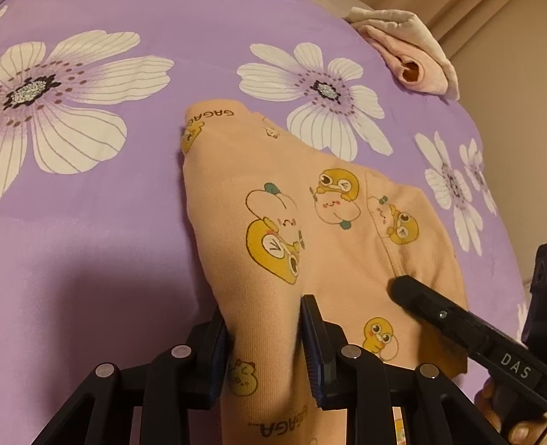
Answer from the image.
Input: Point (321,352) — depth? No need to be exact.
Output: roughly 0.08m
Input: Does point (457,147) fall at a range of less than 0.4m from the camera? Answer yes or no.
Output: no
Input: Depth reading at point (406,75)? No need to be exact.
Output: roughly 0.42m
Input: What's nearer the camera in this picture, point (220,325) or point (248,17)?
Output: point (220,325)
Input: By how much does the camera's distance to point (462,113) exceed its distance to point (74,267)? No need to be exact.
Output: roughly 0.50m
Input: How far is it from point (248,17) over to point (406,75)? No need to be exact.
Output: roughly 0.32m
